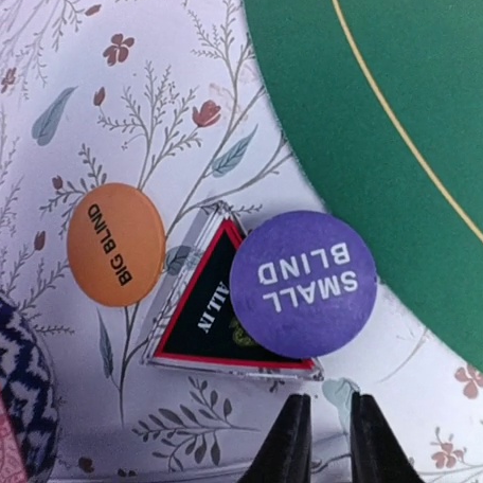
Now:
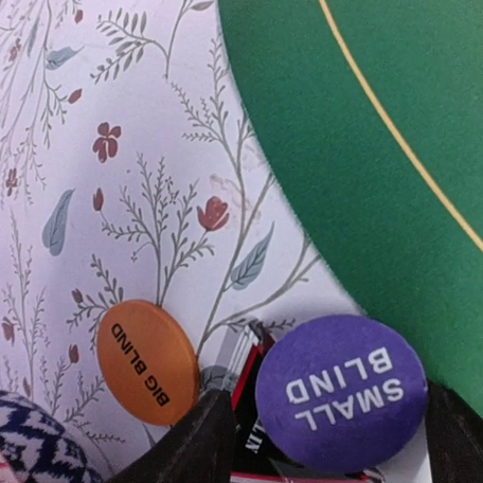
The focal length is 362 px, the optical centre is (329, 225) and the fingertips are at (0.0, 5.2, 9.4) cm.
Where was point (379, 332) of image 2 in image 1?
[342, 229]
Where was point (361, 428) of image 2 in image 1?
[320, 313]
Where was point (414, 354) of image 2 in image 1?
[369, 252]
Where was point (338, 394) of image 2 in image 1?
[303, 279]
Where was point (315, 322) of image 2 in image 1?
[288, 215]
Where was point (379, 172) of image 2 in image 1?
[349, 96]
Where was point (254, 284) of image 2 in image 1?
[232, 173]
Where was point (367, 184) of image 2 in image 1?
[338, 104]
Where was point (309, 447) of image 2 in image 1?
[272, 328]
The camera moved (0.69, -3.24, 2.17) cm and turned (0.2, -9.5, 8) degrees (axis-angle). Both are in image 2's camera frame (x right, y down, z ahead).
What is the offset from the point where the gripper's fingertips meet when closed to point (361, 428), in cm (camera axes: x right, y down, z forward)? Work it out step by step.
Match in image 1: (320, 313)
Lens distortion: too large to triangulate
Depth ≈ 8.6 cm
Right of the camera ≈ 0.9 cm
Down from the camera ≈ 5.4 cm
From the fingertips = (right, down, depth) - fingertips = (0.9, 5.4, 8.6) - (0.0, 5.2, 9.4) = (0.9, 0.2, -0.8) cm
Between the fingers? yes
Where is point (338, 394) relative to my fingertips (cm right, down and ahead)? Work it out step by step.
Match in image 1: (303, 279)
Lens distortion: too large to triangulate
Depth ≈ 8.8 cm
Right of the camera ≈ 0.2 cm
Down from the camera ≈ 4.4 cm
From the fingertips = (right, down, depth) - fingertips = (0.2, 4.4, 8.8) - (0.0, 5.2, 9.4) = (0.2, -0.8, -0.6) cm
Between the fingers? yes
